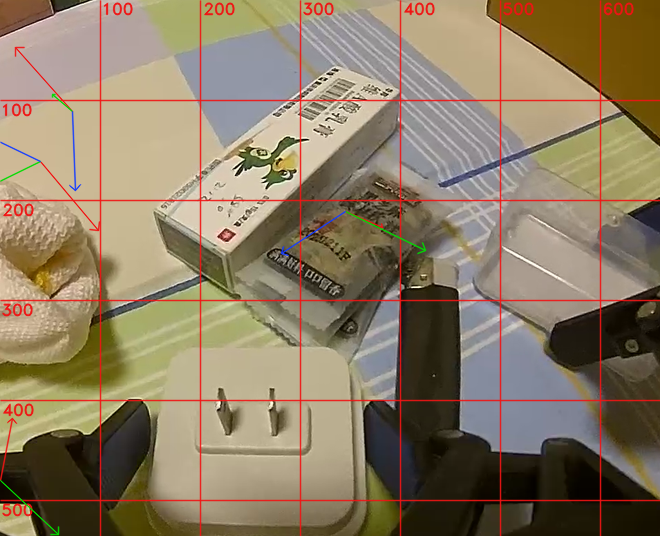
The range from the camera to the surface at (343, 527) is 12.0 centimetres.
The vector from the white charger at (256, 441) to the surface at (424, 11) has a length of 34.0 centimetres.
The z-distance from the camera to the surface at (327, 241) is 18.6 centimetres.
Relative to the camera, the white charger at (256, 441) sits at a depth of 12.6 centimetres.
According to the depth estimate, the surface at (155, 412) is 16.5 centimetres from the camera.
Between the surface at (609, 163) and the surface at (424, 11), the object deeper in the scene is the surface at (424, 11).
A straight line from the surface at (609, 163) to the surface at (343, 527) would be 24.1 centimetres long.
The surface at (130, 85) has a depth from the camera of 28.4 centimetres.
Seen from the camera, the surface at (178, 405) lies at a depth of 13.3 centimetres.
